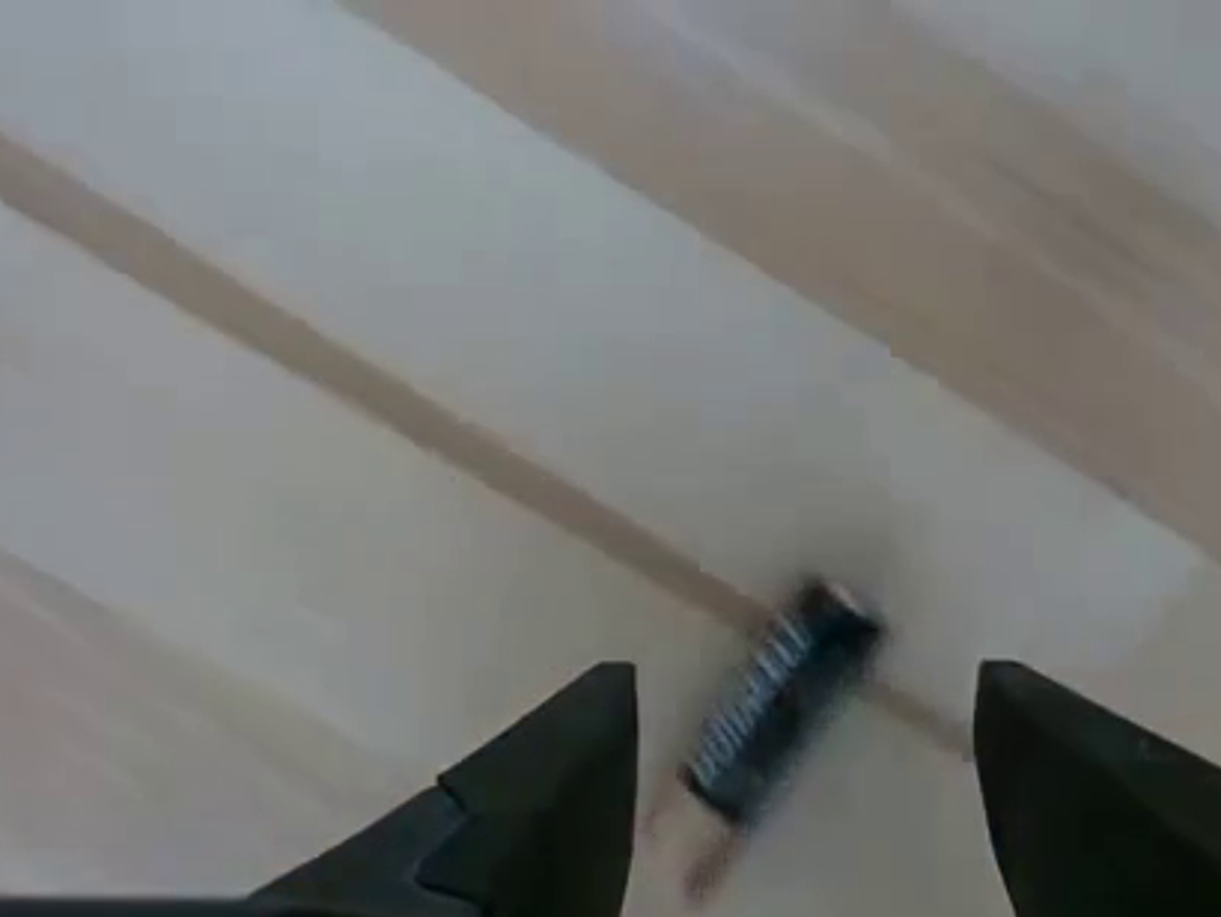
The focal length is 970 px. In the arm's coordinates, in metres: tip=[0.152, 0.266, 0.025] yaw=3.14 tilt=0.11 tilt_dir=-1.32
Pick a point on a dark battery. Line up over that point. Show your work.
Dark battery: at (808, 665)
Spot straight below the gripper: (796, 640)
Error right in the picture ≈ 0.002 m
Error up in the picture ≈ -0.003 m
Picture right, in the arm's axes = (cos(yaw), sin(yaw)) = (cos(3.14), sin(3.14)) = (-1.000, 0.002)
Picture up, in the arm's axes = (-sin(yaw), cos(yaw)) = (-0.002, -1.000)
Move = error right · picture right + error up · picture up = 0.002 · (-1.000, 0.002) + (-0.003) · (-0.002, -1.000) = (-0.002, 0.003) m
Target = tip + move = (0.152, 0.266) + (-0.002, 0.003) = (0.150, 0.269) m
Length of the move = √((-0.002)² + 0.003²) = 0.004 m
Lined up before moving (within 0.02 m)? 0.004 < 0.02, so yes
